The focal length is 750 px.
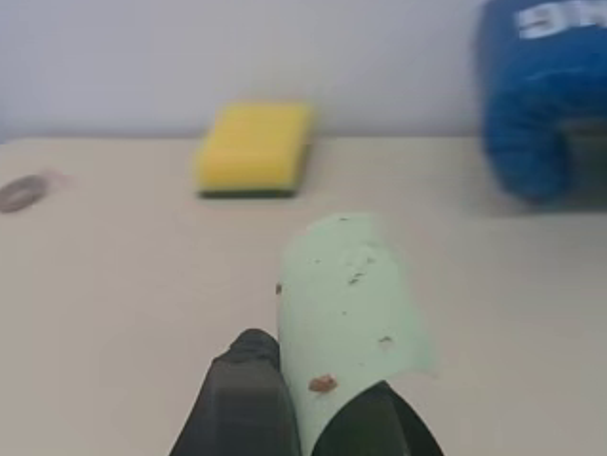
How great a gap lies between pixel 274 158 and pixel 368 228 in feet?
1.273

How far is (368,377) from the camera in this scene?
7.4 centimetres

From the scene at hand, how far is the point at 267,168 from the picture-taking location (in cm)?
48.8

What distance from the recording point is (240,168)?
49.2cm

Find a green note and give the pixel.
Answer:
(352, 322)

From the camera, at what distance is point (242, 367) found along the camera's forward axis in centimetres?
7.6

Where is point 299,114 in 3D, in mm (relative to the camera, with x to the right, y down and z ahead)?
(-4, -79, 543)

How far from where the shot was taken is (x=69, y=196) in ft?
1.724

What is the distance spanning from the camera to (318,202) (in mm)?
491

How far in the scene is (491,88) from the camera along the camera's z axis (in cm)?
41.6

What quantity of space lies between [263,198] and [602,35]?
214mm

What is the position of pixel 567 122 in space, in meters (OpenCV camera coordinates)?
(0.133, -0.053, 0.405)

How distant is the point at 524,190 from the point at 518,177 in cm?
1.1

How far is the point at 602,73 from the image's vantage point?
15.25 inches

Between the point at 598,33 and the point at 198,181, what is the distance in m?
0.248
